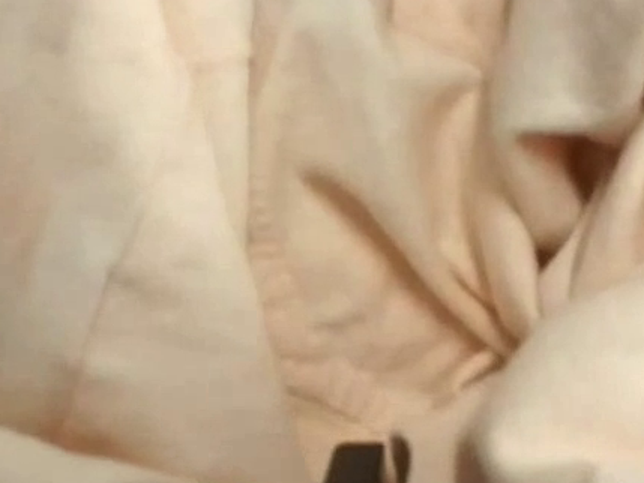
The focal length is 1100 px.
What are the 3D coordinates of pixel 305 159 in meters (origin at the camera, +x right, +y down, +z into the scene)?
(-0.002, -0.012, 0.165)

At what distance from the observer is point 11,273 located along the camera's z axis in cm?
15.7

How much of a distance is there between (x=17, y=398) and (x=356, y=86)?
6.4 cm

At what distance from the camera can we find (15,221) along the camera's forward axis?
0.157 metres

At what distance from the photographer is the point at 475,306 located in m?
0.163

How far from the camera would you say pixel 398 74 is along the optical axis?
162mm

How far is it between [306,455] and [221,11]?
0.067 metres

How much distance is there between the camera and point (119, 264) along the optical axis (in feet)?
0.507

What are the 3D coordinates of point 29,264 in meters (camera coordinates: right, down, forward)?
(-0.039, 0.003, 0.157)

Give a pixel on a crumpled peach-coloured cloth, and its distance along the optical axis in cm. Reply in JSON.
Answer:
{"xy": [625, 311], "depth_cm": 13.9}

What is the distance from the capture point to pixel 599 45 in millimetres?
144

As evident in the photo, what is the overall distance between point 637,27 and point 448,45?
0.115ft

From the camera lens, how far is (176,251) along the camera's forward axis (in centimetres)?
15.6

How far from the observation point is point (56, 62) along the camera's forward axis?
0.513ft
